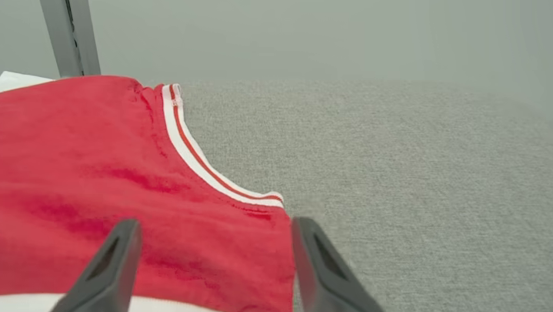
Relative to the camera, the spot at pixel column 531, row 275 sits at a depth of 0.21 meters.
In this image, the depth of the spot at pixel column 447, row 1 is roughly 0.70 meters.
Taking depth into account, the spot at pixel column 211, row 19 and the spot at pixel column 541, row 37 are 0.58 meters apart.
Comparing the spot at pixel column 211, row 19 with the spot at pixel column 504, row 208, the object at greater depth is the spot at pixel column 211, row 19.
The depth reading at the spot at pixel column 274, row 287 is 0.15 meters.
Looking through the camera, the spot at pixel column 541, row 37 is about 0.78 meters away.
